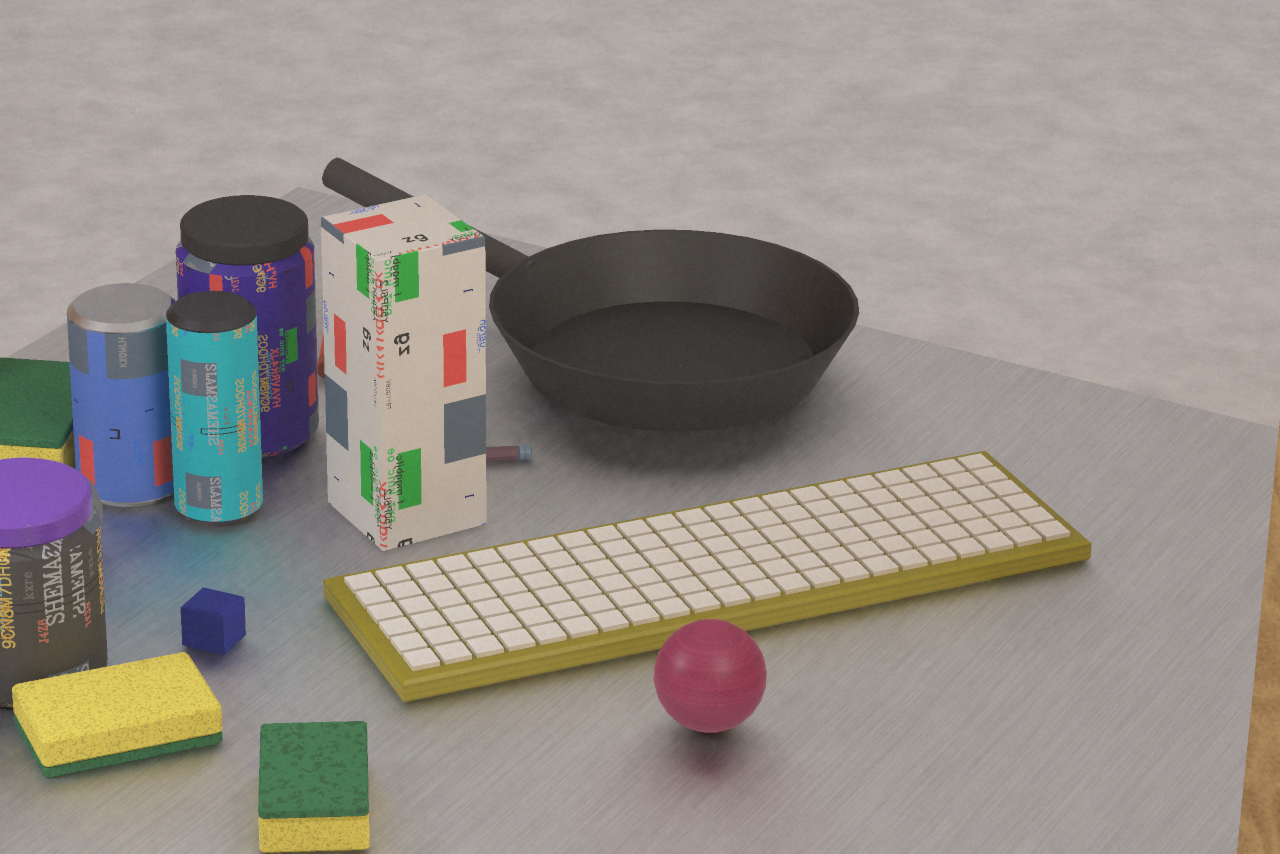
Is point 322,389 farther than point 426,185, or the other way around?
point 426,185

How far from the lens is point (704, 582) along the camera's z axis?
2.19m

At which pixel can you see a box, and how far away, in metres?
[405,370], 2.208 metres

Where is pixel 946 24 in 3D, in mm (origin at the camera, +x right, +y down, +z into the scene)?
(393, -516, 4878)

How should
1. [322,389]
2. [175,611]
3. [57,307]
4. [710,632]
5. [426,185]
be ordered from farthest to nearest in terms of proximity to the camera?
[426,185], [57,307], [322,389], [175,611], [710,632]

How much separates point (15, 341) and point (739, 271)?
160.0 centimetres

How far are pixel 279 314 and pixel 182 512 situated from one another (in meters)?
0.14

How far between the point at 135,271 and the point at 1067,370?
1019 mm

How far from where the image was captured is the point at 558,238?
4.25 meters

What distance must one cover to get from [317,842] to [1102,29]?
3.10 metres

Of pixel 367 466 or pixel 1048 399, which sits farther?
pixel 1048 399

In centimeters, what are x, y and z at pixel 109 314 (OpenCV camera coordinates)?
(-31.4, -6.7, 225.5)

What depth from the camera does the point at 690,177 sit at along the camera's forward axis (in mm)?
4412

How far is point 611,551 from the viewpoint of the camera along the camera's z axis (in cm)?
222.1

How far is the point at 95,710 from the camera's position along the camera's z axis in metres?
2.04

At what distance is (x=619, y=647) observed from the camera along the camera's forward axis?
213.9 centimetres

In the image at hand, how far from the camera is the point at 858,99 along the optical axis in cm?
463.9

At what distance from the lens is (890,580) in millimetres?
2201

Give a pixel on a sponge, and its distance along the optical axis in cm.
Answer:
(116, 714), 203.4 cm
